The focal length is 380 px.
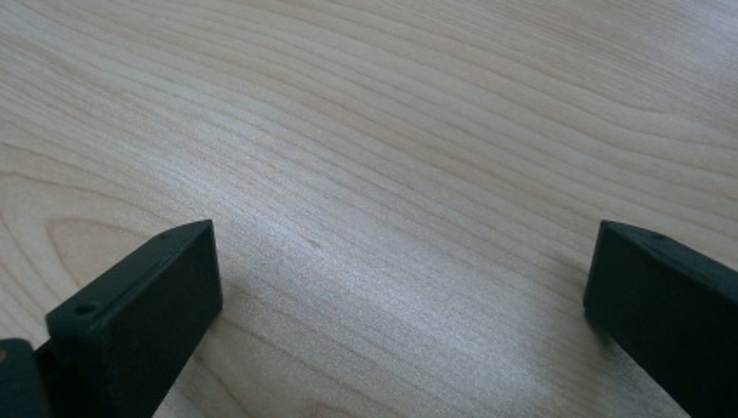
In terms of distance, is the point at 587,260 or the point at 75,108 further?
the point at 75,108

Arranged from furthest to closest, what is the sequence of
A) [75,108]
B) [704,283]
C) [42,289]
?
[75,108] > [42,289] > [704,283]

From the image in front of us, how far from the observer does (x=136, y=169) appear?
0.375 ft

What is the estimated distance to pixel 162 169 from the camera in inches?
4.50

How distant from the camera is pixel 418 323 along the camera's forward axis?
0.308 feet

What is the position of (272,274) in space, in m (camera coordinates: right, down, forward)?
(-0.025, 0.017, 0.100)

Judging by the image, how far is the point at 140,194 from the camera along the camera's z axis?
0.362 feet

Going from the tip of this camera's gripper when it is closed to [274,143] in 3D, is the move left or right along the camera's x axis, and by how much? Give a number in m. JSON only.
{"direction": "left", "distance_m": 0.038}

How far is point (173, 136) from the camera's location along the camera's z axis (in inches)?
4.72

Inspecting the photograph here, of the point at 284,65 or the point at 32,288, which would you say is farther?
the point at 284,65

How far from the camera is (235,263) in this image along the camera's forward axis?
0.101 metres

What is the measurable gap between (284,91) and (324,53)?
22 mm

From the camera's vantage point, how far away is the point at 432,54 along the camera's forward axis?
0.446ft

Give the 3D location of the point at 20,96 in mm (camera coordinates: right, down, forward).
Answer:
(-118, -38, 127)

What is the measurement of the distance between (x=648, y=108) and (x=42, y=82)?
206 millimetres

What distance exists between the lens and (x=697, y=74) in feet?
0.430

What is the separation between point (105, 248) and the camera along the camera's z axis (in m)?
0.103

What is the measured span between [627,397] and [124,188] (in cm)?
14.3

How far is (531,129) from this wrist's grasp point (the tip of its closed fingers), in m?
0.054

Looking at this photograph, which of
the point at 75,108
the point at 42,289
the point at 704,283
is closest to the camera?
the point at 704,283

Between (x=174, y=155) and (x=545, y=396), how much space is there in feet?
0.396

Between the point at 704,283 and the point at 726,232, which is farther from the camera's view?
the point at 726,232

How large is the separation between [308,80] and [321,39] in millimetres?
21

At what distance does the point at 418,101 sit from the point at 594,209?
63mm

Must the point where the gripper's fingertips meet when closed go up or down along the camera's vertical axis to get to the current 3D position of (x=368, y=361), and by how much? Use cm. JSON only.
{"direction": "down", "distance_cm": 3.0}

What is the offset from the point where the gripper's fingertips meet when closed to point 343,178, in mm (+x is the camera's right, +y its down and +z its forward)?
(-16, -15, 0)

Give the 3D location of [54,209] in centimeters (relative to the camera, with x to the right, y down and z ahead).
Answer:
(-9.0, 0.0, 10.8)
